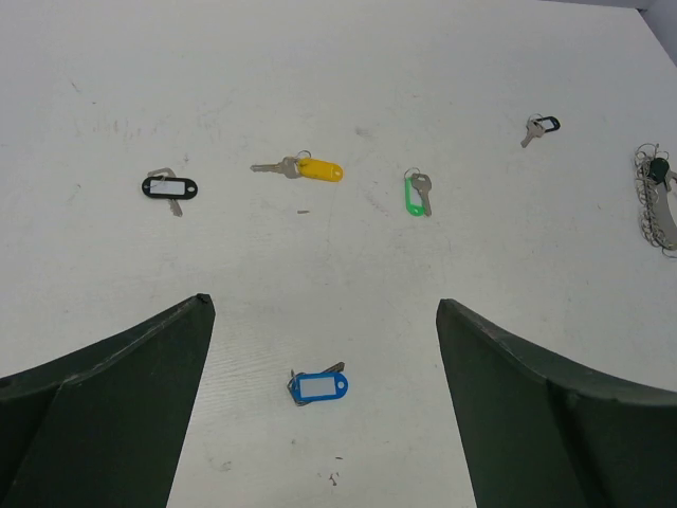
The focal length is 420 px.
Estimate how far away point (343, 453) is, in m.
0.333
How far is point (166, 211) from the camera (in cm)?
37.8
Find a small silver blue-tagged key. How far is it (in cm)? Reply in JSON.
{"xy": [328, 385], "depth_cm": 34.9}
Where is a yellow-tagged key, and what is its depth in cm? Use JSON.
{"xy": [313, 168], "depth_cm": 43.3}
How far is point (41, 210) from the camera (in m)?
0.351
